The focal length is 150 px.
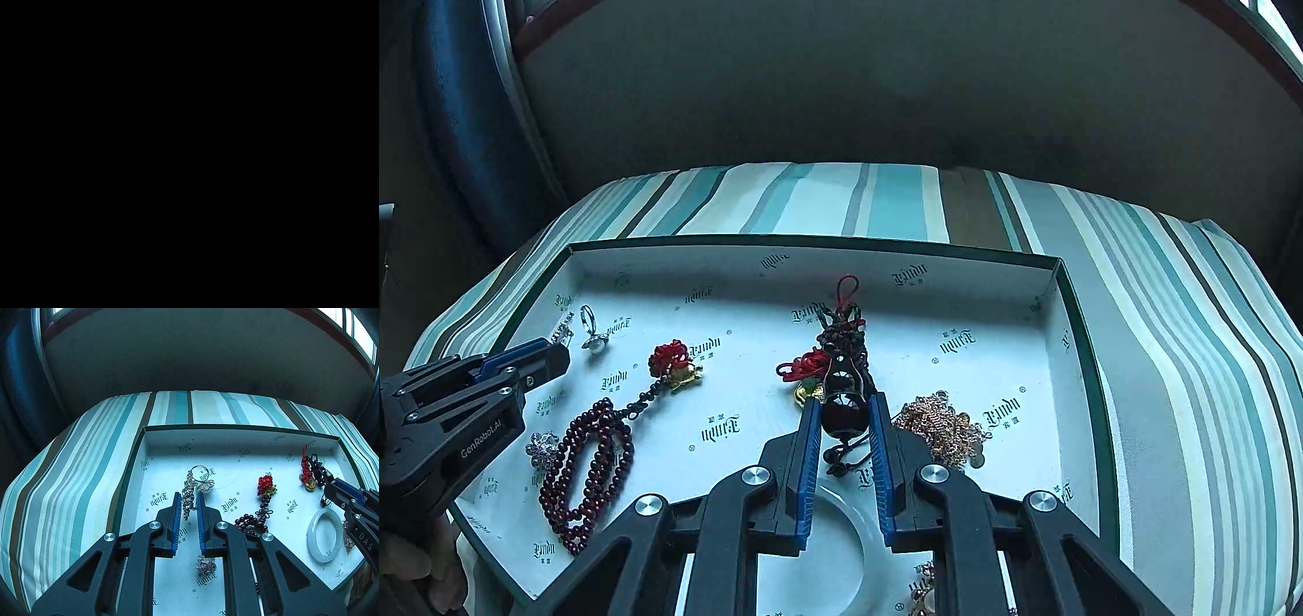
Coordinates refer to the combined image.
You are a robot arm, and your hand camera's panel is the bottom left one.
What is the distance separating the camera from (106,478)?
0.176 metres

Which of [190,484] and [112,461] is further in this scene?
[112,461]

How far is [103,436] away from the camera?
23.8cm

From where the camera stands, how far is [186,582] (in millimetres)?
95

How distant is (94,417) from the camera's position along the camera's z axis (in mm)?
287

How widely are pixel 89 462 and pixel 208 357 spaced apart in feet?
1.619

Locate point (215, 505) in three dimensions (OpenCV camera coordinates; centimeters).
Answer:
(2.6, 4.3, 14.1)

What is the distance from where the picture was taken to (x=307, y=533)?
11.0 centimetres

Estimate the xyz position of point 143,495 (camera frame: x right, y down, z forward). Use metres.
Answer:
(-0.048, 0.036, 0.149)

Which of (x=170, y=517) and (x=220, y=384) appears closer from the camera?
(x=170, y=517)

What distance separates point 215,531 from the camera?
0.073m

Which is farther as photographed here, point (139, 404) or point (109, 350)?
point (109, 350)

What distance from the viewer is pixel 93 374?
0.431 meters

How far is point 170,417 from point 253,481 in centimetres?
18.2

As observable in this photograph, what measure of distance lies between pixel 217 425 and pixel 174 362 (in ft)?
1.409

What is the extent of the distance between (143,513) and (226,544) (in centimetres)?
9.8

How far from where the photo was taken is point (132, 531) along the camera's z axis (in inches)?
4.79
